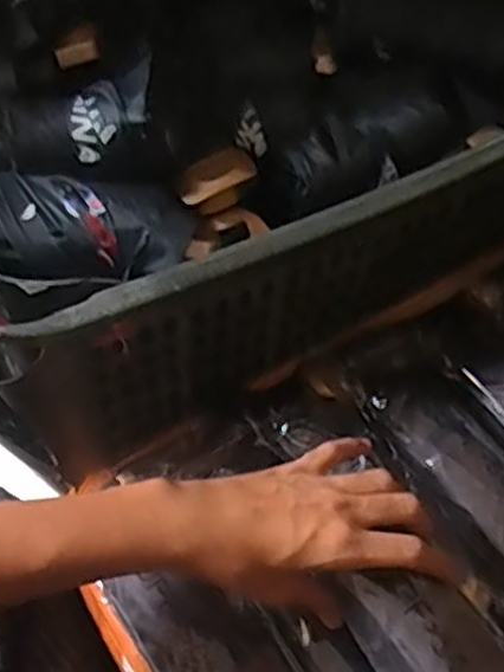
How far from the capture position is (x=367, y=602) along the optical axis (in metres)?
0.41

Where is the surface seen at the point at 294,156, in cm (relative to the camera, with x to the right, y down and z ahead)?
(2.5, -10.5, 51.7)

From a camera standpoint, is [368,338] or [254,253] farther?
[368,338]

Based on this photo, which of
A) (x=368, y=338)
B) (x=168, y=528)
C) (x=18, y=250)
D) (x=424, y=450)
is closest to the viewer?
(x=168, y=528)

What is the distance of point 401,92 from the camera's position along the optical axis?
0.62m

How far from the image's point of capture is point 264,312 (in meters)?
0.51

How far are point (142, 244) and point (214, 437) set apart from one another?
15.2cm

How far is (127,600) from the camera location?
1.462 feet

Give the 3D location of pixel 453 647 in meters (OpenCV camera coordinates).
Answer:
(0.107, 0.164, 0.396)

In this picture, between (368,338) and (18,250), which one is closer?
(18,250)

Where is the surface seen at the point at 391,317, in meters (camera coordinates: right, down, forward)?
(0.102, -0.010, 0.603)

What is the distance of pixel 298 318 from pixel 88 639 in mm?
267

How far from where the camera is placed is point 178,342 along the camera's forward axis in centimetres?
49.5

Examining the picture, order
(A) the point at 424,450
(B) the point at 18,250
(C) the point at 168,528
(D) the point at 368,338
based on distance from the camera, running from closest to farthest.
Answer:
(C) the point at 168,528 → (B) the point at 18,250 → (A) the point at 424,450 → (D) the point at 368,338

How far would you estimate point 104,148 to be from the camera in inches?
18.27

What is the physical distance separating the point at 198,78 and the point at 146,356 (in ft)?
0.68

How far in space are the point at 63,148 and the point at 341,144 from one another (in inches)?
6.76

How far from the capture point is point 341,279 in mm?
538

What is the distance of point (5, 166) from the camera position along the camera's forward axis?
46.3 cm

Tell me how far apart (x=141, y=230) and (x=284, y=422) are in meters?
0.16

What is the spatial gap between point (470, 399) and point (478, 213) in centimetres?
12.5

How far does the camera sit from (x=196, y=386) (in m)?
0.55

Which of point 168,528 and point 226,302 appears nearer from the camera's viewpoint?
point 168,528
